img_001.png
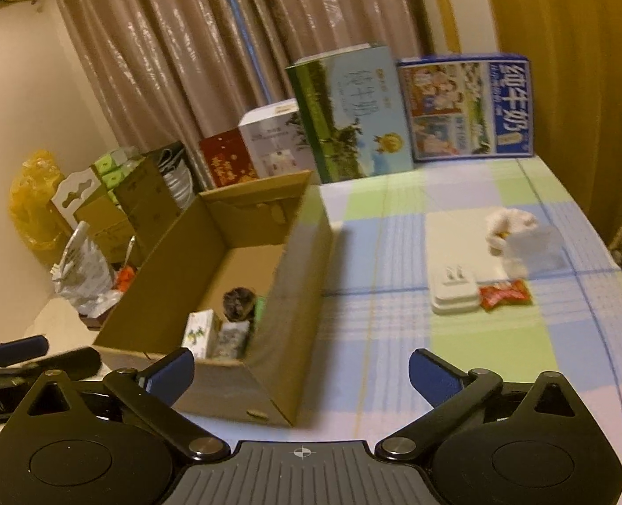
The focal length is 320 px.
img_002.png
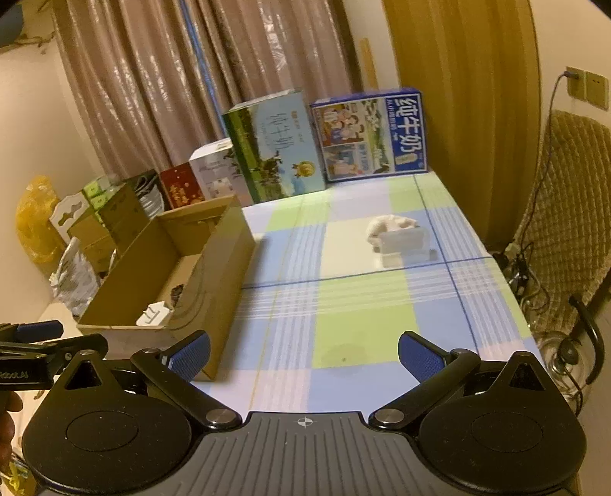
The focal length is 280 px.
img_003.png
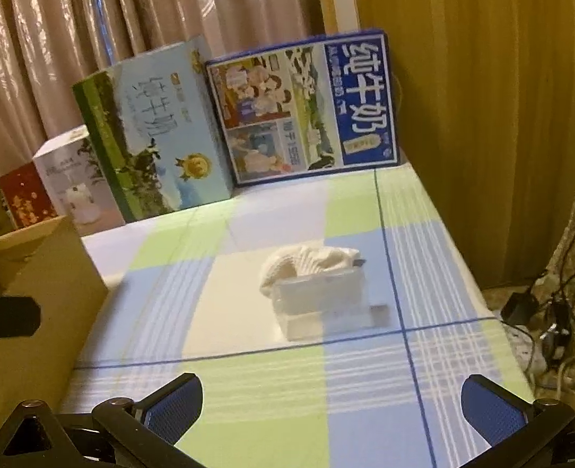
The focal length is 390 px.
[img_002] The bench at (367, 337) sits 37.4 cm from the camera.
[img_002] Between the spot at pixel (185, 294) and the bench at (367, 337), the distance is 24.8 cm.
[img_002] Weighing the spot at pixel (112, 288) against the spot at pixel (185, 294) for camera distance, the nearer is the spot at pixel (185, 294).
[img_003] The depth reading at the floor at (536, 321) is 62.8 cm.
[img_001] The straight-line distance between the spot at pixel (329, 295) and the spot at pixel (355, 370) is 13.1 cm.
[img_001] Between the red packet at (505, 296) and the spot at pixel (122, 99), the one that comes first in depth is the red packet at (505, 296).
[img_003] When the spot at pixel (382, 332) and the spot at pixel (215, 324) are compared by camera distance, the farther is the spot at pixel (215, 324).
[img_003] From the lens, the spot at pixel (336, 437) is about 26.9 cm away.
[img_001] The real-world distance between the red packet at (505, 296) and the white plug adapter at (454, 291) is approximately 6.6 cm.
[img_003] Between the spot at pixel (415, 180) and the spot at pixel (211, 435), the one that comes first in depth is the spot at pixel (211, 435).
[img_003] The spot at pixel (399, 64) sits 63.3 cm from the camera.
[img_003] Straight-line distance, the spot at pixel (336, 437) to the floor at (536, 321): 56.2 cm.
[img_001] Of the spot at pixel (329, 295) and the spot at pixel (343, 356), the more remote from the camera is the spot at pixel (329, 295).
